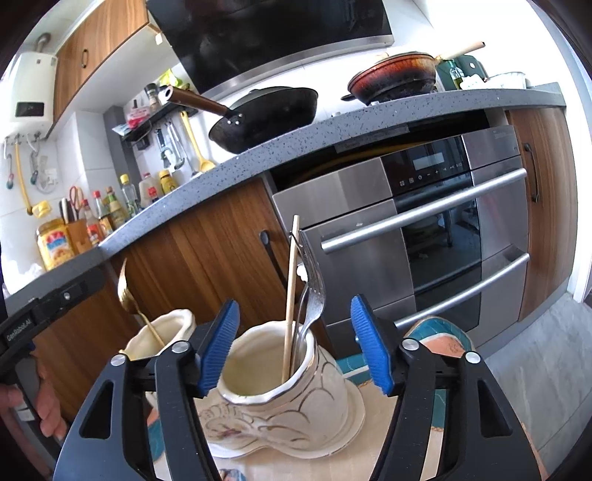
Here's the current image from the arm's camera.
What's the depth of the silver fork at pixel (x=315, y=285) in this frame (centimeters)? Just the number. 15.1
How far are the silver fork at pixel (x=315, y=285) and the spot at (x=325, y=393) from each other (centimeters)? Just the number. 7.5
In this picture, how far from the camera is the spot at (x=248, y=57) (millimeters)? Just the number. 675
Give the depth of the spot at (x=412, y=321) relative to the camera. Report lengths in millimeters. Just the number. 397
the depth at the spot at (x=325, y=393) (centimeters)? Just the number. 12.8
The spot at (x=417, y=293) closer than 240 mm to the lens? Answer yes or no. no
